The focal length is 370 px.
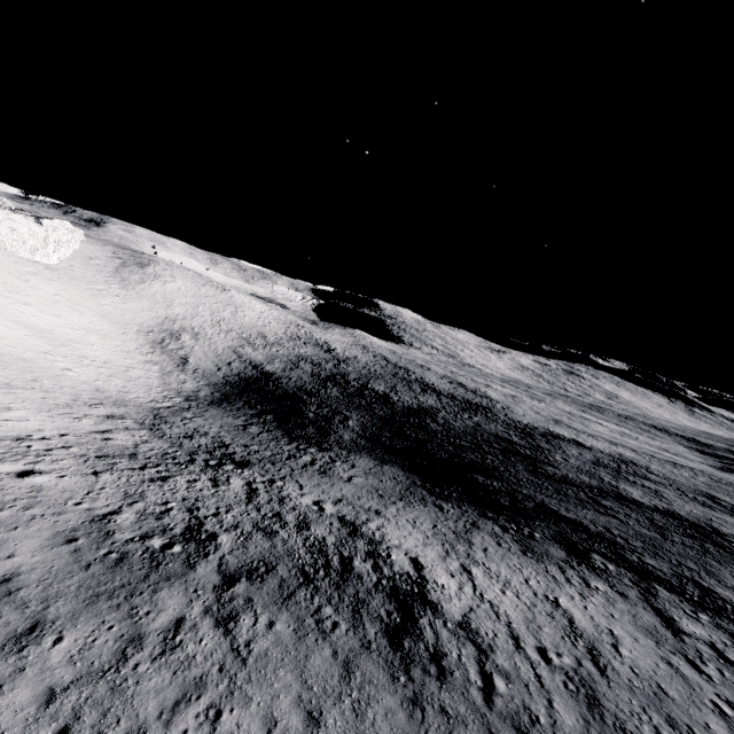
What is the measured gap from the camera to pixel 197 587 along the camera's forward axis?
1275 cm

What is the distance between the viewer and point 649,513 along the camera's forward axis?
3488 centimetres

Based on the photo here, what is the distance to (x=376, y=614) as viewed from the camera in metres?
13.7

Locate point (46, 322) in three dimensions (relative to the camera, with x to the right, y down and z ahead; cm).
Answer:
(-4318, -595, 4944)

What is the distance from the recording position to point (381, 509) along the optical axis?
25875 millimetres

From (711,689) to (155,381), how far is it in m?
60.5

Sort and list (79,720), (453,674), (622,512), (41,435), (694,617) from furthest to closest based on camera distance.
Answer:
(622,512) > (41,435) > (694,617) > (453,674) > (79,720)

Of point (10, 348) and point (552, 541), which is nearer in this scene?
point (552, 541)

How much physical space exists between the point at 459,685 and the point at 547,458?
145 feet

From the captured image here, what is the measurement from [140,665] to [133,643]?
0.80m

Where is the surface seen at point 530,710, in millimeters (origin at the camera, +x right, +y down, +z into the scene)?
(4815, 10120, 10812)

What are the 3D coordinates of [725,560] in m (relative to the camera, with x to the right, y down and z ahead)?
(26.55, 14.32, 27.19)

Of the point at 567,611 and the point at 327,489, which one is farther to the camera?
the point at 327,489

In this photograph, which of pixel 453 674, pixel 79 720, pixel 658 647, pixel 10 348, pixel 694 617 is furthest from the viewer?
pixel 10 348

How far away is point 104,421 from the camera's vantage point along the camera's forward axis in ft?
105

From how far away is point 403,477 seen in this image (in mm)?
35938

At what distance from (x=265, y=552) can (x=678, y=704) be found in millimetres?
15926

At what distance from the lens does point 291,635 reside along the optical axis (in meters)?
11.6

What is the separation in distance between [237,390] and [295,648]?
2140 inches

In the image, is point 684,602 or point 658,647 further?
point 684,602

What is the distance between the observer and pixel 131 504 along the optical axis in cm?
1778

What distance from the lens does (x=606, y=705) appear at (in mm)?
11688

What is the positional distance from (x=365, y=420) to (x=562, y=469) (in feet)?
88.9
